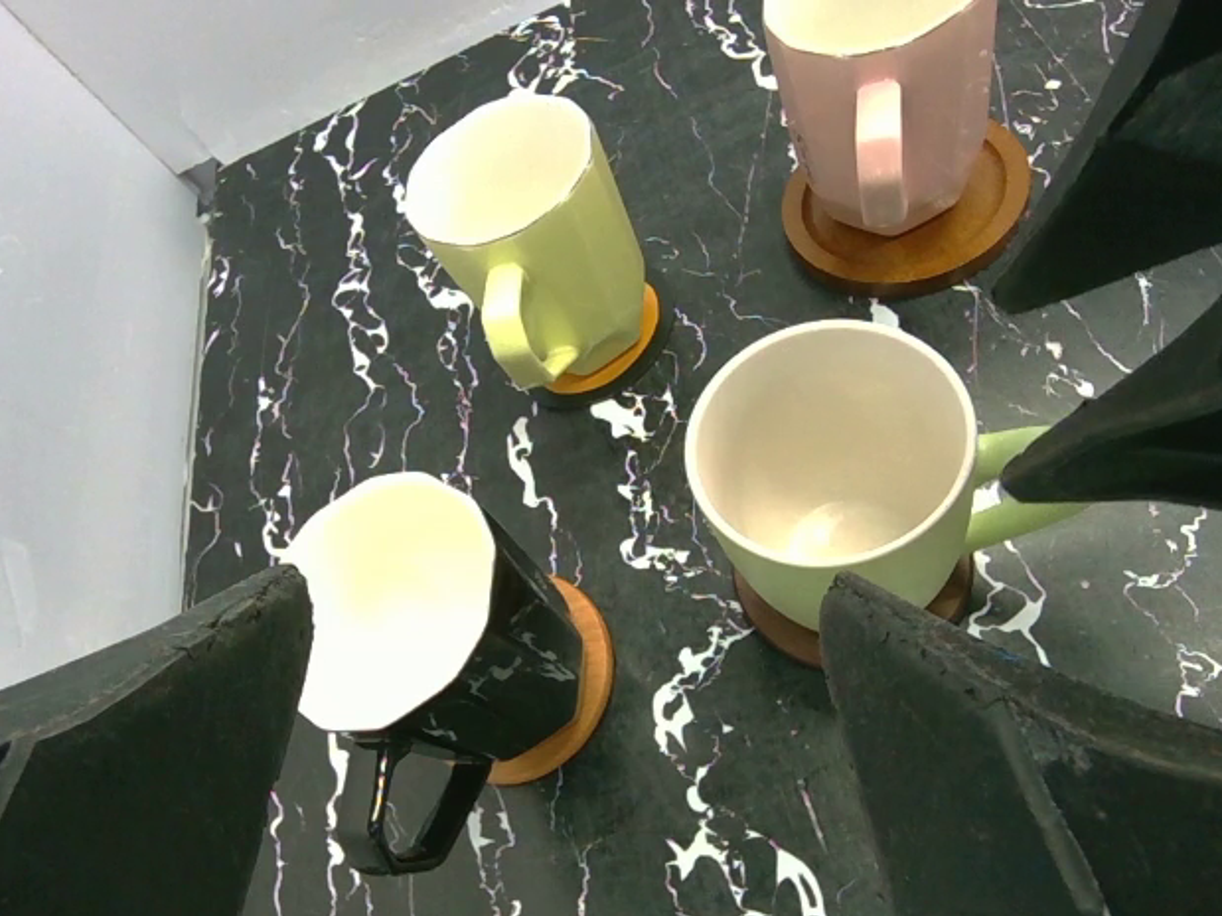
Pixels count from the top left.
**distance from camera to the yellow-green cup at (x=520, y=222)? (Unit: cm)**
Roughly 34 centimetres

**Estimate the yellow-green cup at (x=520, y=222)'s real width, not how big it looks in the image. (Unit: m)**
Roughly 0.08 metres

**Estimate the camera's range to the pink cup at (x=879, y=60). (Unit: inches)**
Roughly 12 inches

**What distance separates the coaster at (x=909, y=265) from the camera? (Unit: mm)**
Roughly 376 millimetres

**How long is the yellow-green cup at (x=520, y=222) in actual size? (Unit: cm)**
Roughly 12 centimetres

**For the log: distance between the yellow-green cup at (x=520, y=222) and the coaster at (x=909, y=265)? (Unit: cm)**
Roughly 17 centimetres

